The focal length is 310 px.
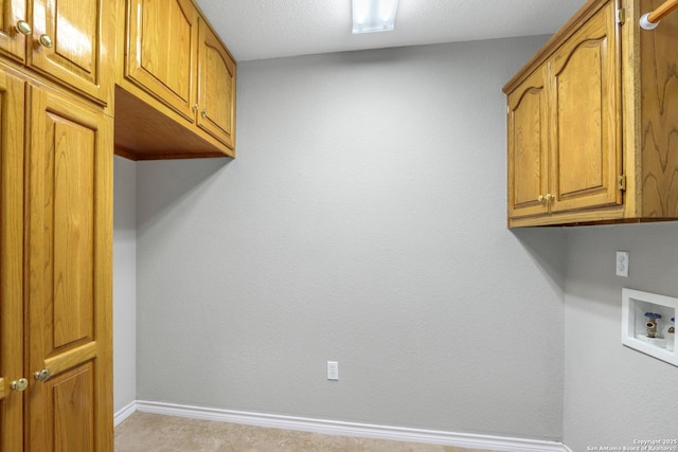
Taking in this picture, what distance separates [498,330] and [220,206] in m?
1.95

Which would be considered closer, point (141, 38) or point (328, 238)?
point (141, 38)

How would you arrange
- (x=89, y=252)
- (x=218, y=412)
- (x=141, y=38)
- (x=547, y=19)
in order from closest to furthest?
1. (x=89, y=252)
2. (x=141, y=38)
3. (x=547, y=19)
4. (x=218, y=412)

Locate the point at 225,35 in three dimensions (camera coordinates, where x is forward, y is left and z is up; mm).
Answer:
(1837, 676, 1132)

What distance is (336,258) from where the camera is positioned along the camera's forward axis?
2.01 m

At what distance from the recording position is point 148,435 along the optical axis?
1.94 m

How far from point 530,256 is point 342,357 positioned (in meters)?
1.32

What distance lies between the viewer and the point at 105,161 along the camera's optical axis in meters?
1.08

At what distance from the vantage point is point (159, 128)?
1624mm

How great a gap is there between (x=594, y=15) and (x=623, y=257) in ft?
3.37

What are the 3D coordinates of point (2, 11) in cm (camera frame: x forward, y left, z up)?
(80, 87, 56)

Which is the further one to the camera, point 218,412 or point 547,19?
point 218,412

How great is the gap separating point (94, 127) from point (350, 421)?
6.74 feet

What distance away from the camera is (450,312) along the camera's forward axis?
1.92m

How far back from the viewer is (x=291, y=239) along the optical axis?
2055 mm

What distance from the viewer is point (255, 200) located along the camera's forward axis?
2.09m

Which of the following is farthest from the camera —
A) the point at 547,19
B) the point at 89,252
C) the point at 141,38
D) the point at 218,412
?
the point at 218,412

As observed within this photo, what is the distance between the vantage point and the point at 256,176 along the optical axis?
2088mm

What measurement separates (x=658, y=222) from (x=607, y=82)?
63cm

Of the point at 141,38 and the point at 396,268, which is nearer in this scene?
the point at 141,38

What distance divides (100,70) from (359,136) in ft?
4.38

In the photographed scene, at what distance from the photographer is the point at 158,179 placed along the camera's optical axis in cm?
219

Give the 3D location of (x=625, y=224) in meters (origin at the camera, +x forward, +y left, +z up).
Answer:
(1.41, -1.31, 0.00)
